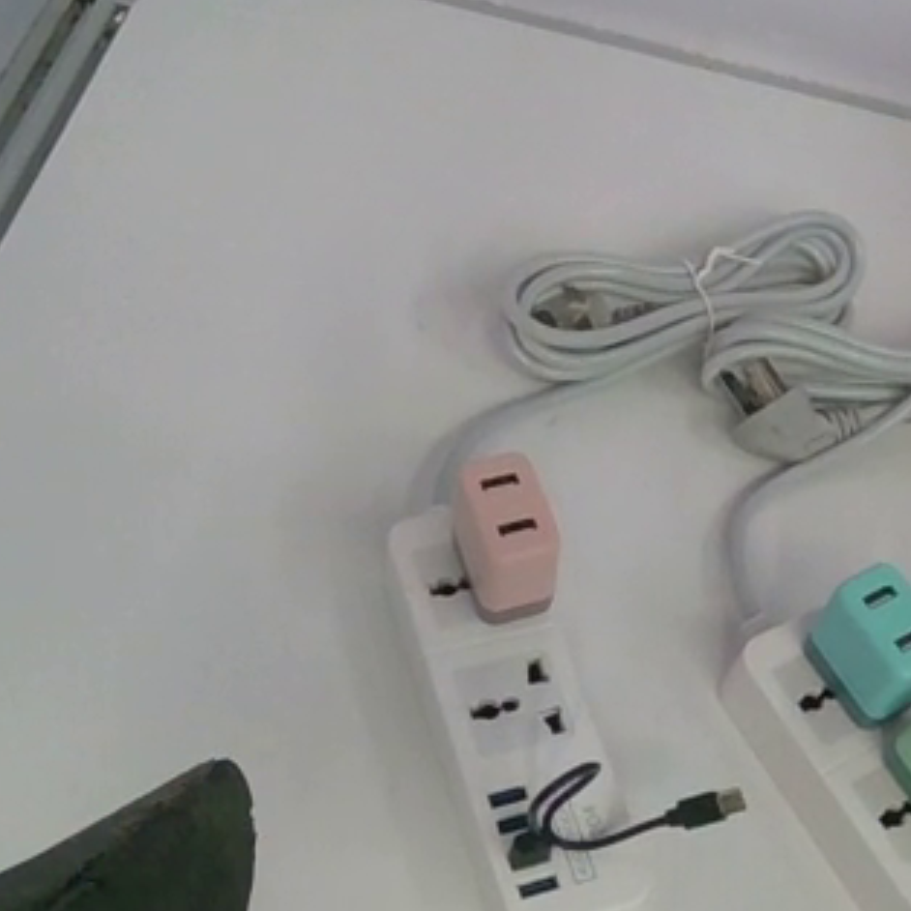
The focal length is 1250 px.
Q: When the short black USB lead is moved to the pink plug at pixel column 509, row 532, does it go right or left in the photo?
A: left
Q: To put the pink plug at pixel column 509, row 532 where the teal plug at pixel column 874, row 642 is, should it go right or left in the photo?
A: right
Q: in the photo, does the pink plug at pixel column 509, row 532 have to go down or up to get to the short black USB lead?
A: down
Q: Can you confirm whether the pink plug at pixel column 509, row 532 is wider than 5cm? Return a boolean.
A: false
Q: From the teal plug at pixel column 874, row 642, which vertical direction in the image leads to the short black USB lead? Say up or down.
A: down
